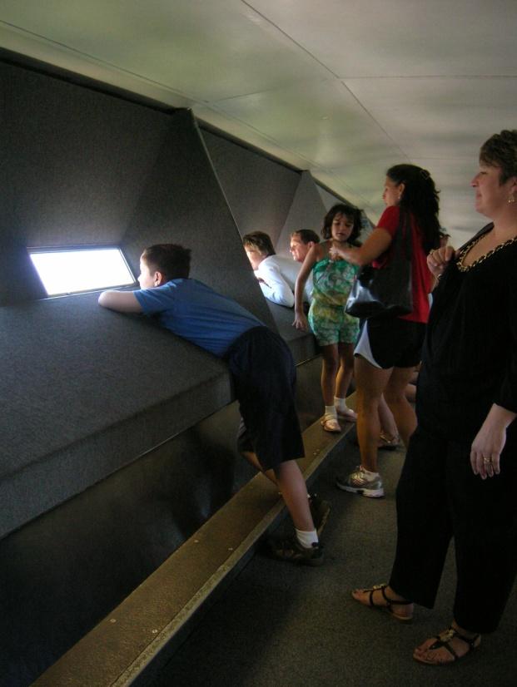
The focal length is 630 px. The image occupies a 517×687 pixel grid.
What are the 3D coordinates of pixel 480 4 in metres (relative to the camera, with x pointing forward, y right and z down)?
(2.09, 0.74, -1.13)

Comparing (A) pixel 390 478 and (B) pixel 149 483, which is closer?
(B) pixel 149 483

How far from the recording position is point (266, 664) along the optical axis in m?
2.27

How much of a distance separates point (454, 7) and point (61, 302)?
221 cm

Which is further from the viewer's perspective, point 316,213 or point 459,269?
point 316,213

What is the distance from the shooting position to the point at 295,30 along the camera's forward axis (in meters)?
2.49

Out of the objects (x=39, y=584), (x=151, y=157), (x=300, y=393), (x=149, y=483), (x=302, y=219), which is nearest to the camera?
(x=39, y=584)

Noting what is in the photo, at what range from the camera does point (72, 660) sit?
2061mm

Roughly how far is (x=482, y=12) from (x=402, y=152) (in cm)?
308

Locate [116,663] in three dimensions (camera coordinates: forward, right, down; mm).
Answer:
(2061, -465, 1052)

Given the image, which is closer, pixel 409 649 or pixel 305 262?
pixel 409 649

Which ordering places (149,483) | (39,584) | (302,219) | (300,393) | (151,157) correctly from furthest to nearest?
1. (302,219)
2. (300,393)
3. (151,157)
4. (149,483)
5. (39,584)

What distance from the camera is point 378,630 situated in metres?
2.48

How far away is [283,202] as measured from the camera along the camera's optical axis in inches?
241

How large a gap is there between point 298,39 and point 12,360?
5.80 ft

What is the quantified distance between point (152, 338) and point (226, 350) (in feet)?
1.28

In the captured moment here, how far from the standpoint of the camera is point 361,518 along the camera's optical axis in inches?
136

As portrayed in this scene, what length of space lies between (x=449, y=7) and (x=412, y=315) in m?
1.51

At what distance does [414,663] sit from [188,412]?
134cm

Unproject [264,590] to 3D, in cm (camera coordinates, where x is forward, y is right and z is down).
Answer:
(274, 3, 108)

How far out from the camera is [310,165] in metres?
5.91

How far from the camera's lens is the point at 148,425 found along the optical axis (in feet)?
8.27

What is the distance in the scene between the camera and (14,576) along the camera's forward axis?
199cm
